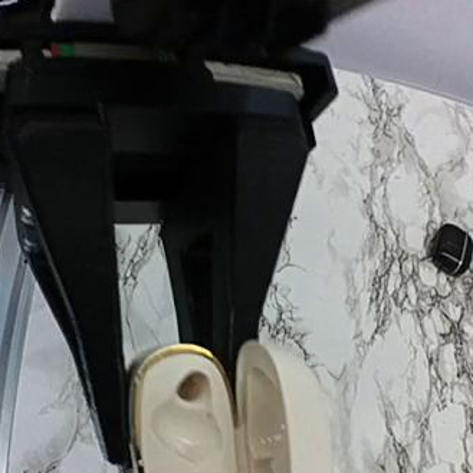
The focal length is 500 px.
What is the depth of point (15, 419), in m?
0.34
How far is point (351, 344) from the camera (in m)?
0.42
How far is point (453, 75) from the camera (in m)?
0.65
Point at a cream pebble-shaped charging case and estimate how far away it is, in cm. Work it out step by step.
Pixel: (214, 449)
Edges: (132, 448), (331, 448)
Size in pixels = 331 - 132 = 199 px
Real size ≈ 4.1 cm
Distance from the camera = focal length * real size / size in pixels = 500 * 4.1 / 199 = 10.3 cm
